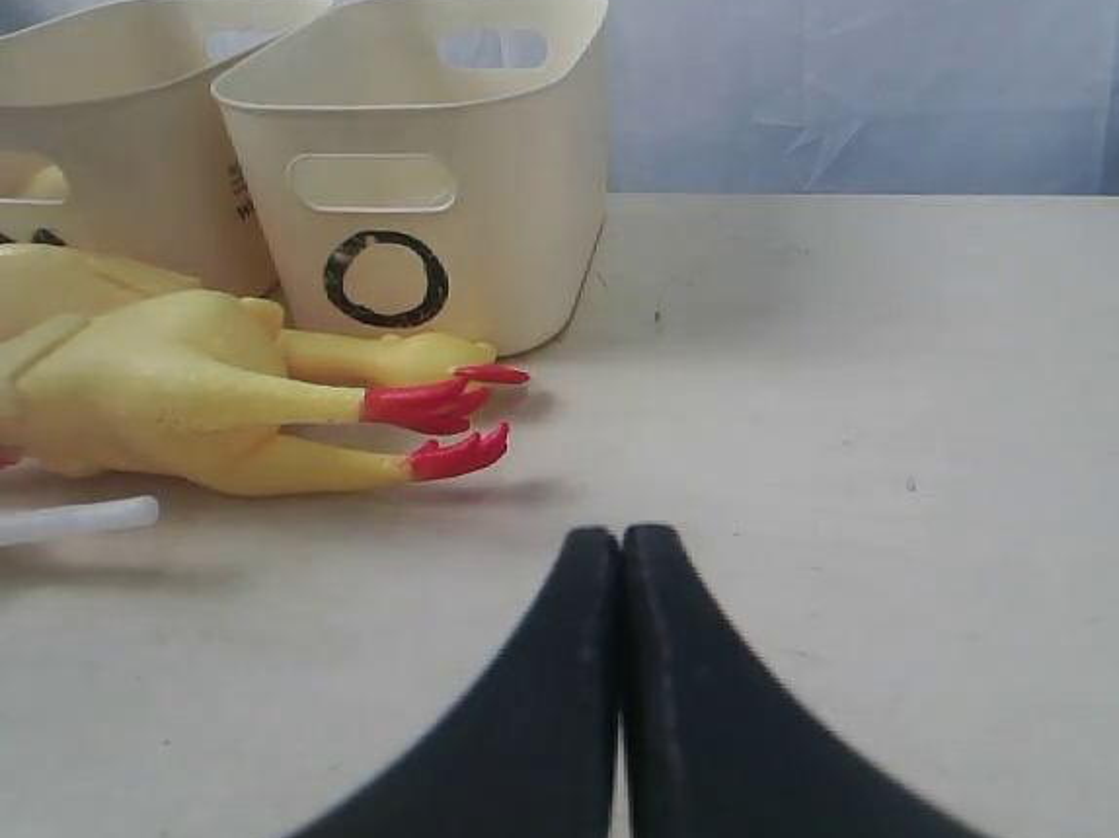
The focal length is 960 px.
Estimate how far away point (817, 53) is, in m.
0.760
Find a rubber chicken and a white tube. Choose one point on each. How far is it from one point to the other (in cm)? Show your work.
Rubber chicken: pixel (145, 371), depth ≈ 38.4 cm
White tube: pixel (45, 531), depth ≈ 38.6 cm
Difference across the image ≈ 7.6 cm
Depth difference = 38.6 - 38.4 = 0.2 cm
Distance = sqrt(difference across the image^2 + depth difference^2) = sqrt(7.6^2 + 0.2^2) = 7.6 cm
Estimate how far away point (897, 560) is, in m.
0.382
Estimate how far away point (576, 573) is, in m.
0.102
